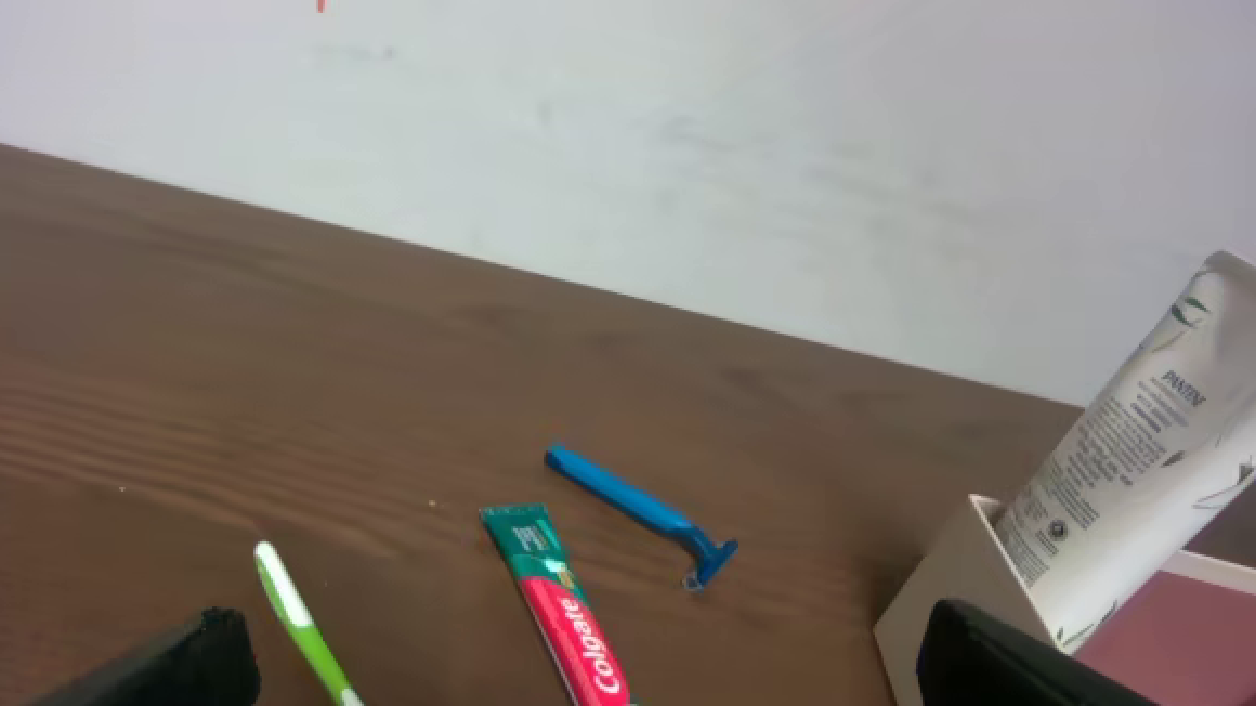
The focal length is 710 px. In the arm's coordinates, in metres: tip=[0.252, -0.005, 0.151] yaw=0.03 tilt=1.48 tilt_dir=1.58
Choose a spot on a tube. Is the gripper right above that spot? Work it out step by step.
Tube: pixel (518, 523)
Where the gripper would land: below the picture
Offset right in the picture ~ 0.015 m
Offset up in the picture ~ 0.190 m
Picture right, in the arm's axes = (cos(yaw), sin(yaw)) = (cos(0.03), sin(0.03)) = (1.000, 0.030)
Picture up, in the arm's axes = (-sin(yaw), cos(yaw)) = (-0.030, 1.000)
Move = offset right * picture right + offset up * picture up = 0.015 * (1.000, 0.030) + 0.190 * (-0.030, 1.000) = (0.009, 0.190) m
Target = tip + move = (0.252, -0.005) + (0.009, 0.190) = (0.261, 0.185) m
Length of the move = sqrt(0.009**2 + 0.190**2) = 0.190 m
Lined up (within 0.02 m)? 0.190 >= 0.02, so no
